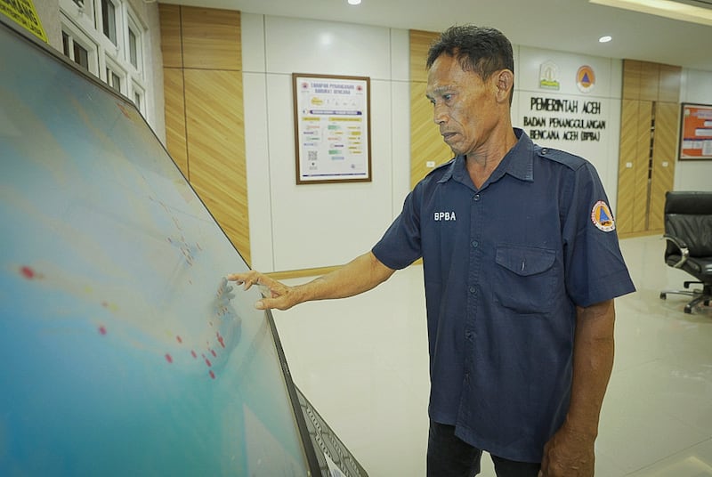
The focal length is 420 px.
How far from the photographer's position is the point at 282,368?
982 mm

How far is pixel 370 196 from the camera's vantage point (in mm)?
5949

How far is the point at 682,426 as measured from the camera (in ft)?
7.62

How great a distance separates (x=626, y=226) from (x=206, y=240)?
9.08 meters

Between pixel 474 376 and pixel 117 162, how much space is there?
3.36 feet

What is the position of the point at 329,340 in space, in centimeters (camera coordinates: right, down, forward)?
(-23, 88, 362)

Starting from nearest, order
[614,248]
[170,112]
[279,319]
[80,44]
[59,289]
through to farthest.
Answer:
[59,289], [614,248], [80,44], [279,319], [170,112]

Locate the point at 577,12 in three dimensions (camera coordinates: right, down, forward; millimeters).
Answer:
(2803, -2859, 5324)

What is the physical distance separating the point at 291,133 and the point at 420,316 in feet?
9.51

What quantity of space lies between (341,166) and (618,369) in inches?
154

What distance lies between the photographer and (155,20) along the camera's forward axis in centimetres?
455

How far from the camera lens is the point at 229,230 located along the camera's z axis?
17.6 ft

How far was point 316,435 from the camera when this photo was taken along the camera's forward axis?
1.00m

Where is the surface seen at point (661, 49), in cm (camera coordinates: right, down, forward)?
(519, -321, 713)

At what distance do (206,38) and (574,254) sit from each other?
510 cm

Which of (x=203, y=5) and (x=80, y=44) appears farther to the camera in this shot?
(x=203, y=5)

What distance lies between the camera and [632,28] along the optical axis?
598cm

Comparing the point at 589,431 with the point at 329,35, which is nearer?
the point at 589,431

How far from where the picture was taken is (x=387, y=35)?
574cm

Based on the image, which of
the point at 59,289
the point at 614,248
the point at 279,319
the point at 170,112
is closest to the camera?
the point at 59,289

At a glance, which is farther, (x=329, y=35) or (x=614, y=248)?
(x=329, y=35)

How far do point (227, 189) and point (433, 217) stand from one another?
4403 mm

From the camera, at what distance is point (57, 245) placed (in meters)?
0.47
